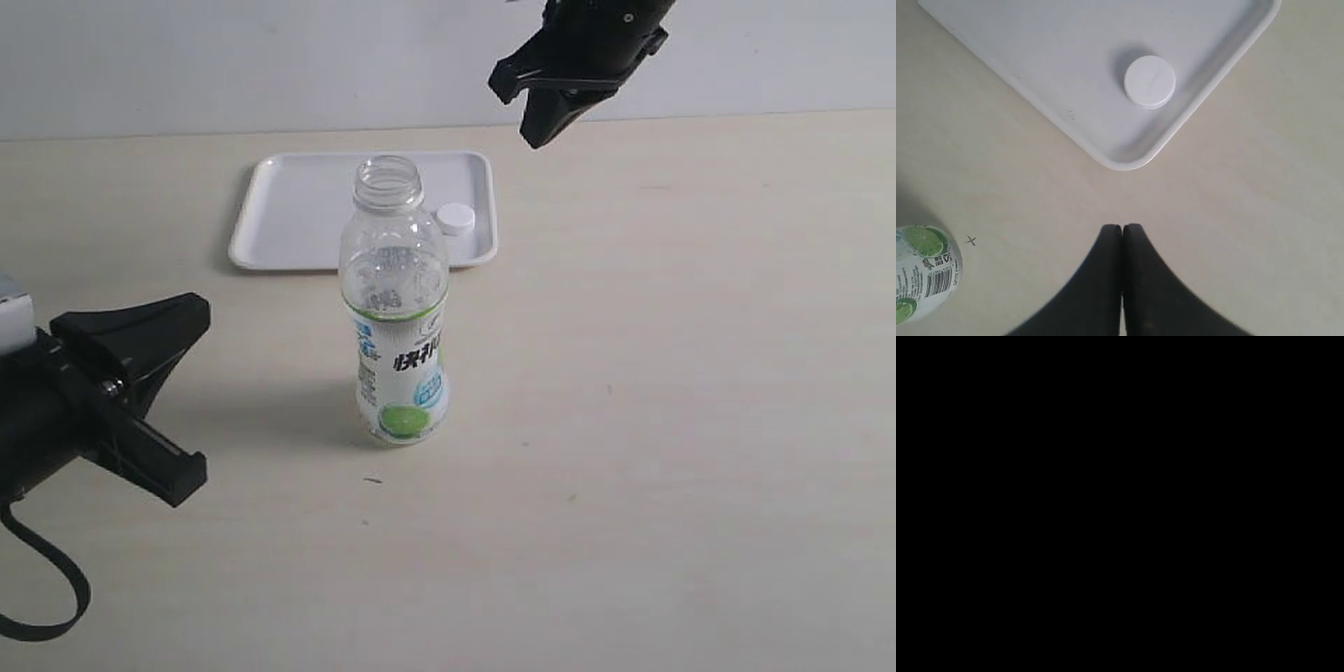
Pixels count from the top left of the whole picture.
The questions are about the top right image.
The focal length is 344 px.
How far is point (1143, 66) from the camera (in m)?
0.270
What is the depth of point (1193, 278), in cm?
26.5
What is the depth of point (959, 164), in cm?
29.6
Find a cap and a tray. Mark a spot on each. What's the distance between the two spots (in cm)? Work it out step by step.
Cap: at (1149, 82), depth ≈ 26.9 cm
Tray: at (1037, 57), depth ≈ 29.1 cm
Difference in the image plane ≈ 9.6 cm
Depth difference = 29.1 − 26.9 = 2.2 cm
Distance = √(difference in the image plane² + depth difference²) = √(9.6² + 2.2²) = 9.8 cm
